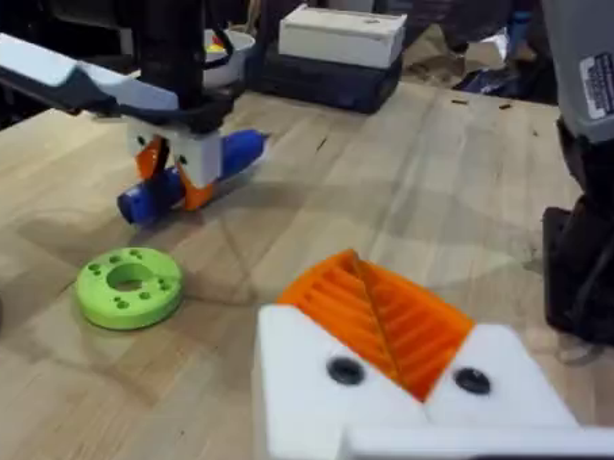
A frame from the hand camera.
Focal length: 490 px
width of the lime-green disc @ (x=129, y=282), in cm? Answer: Maybe 8.5 centimeters.
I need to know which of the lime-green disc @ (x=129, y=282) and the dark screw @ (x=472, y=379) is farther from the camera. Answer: That would be the lime-green disc.
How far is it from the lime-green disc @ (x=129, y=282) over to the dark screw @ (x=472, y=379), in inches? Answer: Best guess: 13.9 inches.
